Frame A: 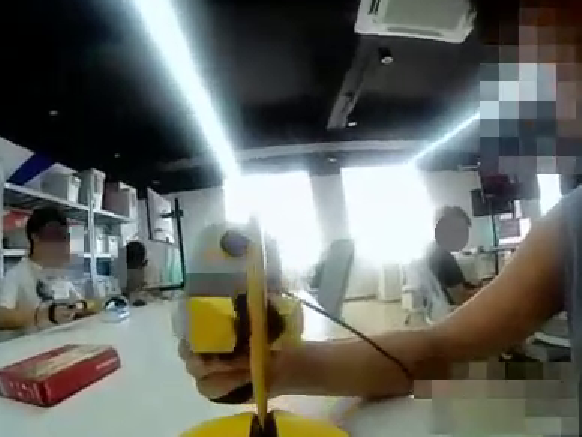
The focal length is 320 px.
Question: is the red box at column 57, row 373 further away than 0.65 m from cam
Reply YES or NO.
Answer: NO.

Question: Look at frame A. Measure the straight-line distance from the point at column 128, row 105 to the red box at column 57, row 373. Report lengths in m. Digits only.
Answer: 3.24

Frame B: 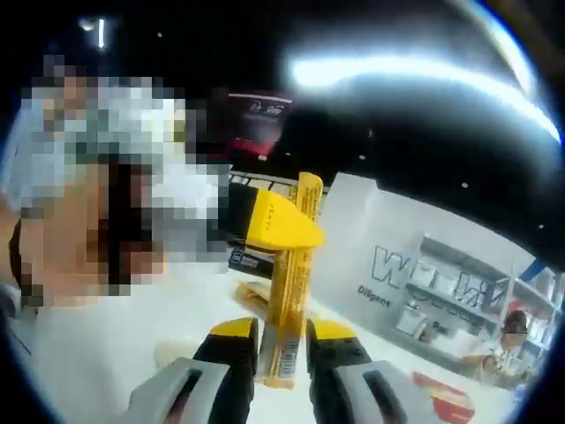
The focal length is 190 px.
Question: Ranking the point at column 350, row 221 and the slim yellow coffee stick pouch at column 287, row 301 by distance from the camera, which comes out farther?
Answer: point at column 350, row 221

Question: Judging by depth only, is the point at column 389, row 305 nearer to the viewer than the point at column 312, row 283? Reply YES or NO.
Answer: YES.

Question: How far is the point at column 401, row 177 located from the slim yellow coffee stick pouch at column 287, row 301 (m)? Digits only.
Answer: 3.11

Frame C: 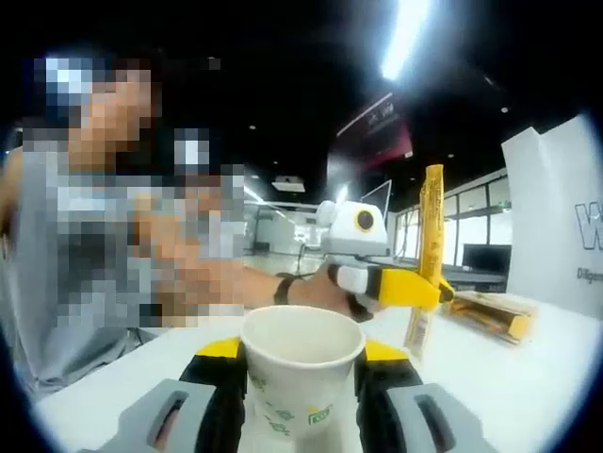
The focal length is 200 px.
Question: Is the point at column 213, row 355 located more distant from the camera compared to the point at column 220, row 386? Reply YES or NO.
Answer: YES.

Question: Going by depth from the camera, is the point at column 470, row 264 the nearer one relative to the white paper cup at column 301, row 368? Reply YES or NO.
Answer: NO.

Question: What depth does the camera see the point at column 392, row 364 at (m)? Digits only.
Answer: 0.07

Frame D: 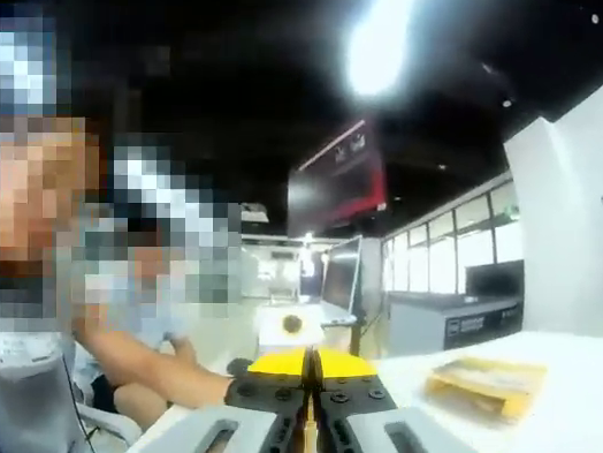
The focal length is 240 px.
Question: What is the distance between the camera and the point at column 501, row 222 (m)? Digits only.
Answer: 2.57

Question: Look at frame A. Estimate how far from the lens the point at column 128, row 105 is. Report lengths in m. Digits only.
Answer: 2.92

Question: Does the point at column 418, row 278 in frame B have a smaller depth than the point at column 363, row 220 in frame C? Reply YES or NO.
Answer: NO.

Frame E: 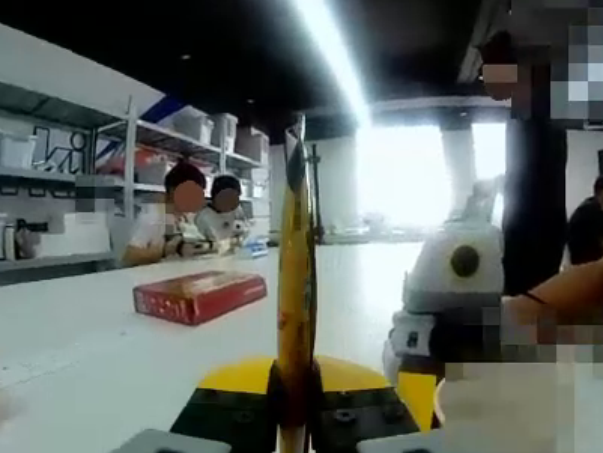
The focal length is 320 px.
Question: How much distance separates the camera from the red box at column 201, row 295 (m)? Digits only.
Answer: 0.51

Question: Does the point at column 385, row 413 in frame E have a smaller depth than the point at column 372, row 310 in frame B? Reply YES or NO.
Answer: YES.

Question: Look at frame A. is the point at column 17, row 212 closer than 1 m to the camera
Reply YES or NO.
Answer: NO.

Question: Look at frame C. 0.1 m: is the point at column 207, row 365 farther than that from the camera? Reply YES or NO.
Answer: NO.

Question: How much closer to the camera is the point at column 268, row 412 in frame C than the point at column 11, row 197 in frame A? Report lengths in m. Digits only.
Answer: 1.92

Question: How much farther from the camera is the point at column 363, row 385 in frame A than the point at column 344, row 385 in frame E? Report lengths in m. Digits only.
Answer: 0.23

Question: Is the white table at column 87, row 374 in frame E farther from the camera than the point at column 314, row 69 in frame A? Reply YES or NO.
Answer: NO.

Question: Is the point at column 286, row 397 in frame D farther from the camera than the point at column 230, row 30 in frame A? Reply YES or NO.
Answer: NO.

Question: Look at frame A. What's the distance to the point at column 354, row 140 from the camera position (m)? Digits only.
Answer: 4.70

